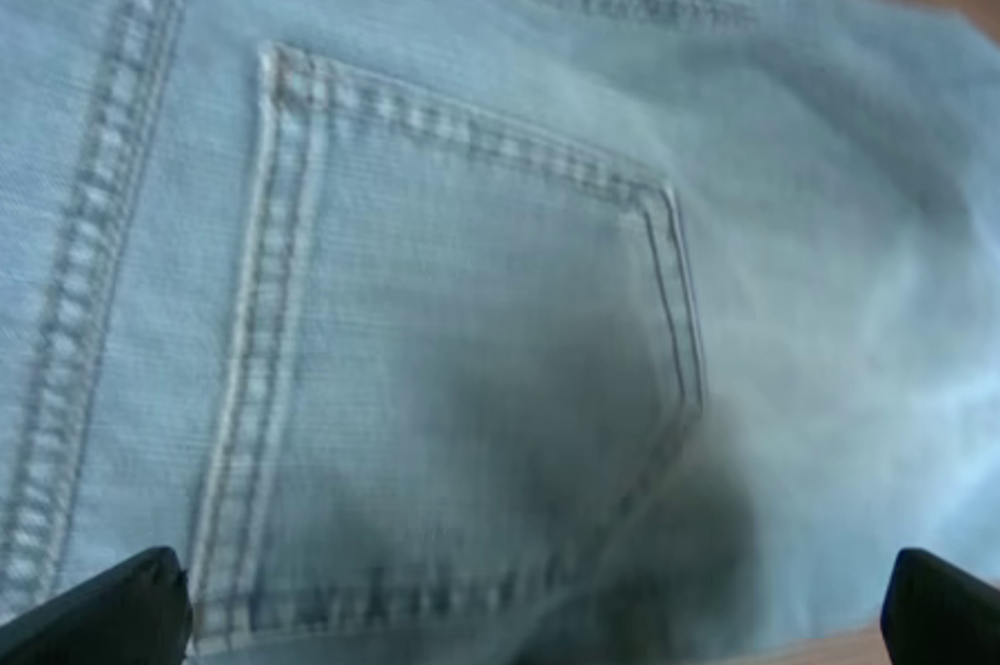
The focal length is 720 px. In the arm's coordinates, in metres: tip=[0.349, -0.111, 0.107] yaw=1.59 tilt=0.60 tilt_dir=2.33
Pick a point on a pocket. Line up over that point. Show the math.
Pocket: at (460, 397)
Spot straight below the gripper: (367, 442)
Gap right in the picture ≈ 0.023 m
Gap up in the picture ≈ 0.010 m
Picture right, in the arm's axes = (cos(yaw), sin(yaw)) = (cos(1.59), sin(1.59)) = (-0.019, 1.000)
Picture up, in the arm's axes = (-sin(yaw), cos(yaw)) = (-1.000, -0.019)
Move = gap right × picture right + gap up × picture up = 0.023 × (-0.019, 1.000) + 0.010 × (-1.000, -0.019) = (-0.010, 0.023) m
Target = tip + move = (0.349, -0.111) + (-0.010, 0.023) = (0.339, -0.088) m
Length of the move = √((-0.010)² + 0.023²) = 0.025 m
Already lined up (within 0.02 m)? 0.025 ≥ 0.02, so no
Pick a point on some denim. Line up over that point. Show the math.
Denim: at (528, 282)
Spot straight below the gripper: (367, 442)
Gap right in the picture ≈ 0.042 m
Gap up in the picture ≈ 0.039 m
Picture right, in the arm's axes = (cos(yaw), sin(yaw)) = (cos(1.59), sin(1.59)) = (-0.019, 1.000)
Picture up, in the arm's axes = (-sin(yaw), cos(yaw)) = (-1.000, -0.019)
Move = gap right × picture right + gap up × picture up = 0.042 × (-0.019, 1.000) + 0.039 × (-1.000, -0.019) = (-0.040, 0.041) m
Target = tip + move = (0.349, -0.111) + (-0.040, 0.041) = (0.309, -0.070) m
Length of the move = √((-0.040)² + 0.041²) = 0.057 m
Already lined up (within 0.02 m)? 0.057 ≥ 0.02, so no
